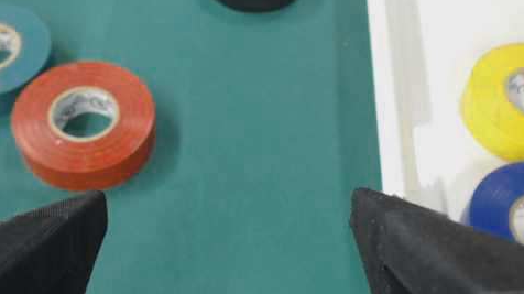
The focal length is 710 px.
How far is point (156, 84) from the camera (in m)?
0.404
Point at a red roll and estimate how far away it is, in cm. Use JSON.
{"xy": [101, 161], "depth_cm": 35.4}
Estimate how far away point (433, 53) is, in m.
0.422
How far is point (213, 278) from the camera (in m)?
0.341
